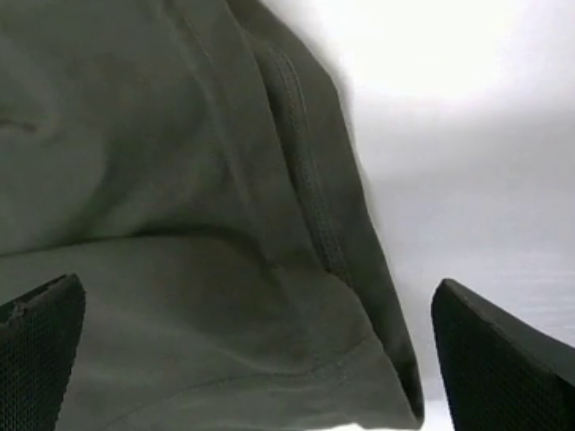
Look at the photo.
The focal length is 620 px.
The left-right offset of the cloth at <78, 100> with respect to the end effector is 5 cm left.
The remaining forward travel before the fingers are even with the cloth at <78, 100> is 6 cm.
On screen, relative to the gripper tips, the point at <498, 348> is lower.
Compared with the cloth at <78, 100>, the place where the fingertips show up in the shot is lower.
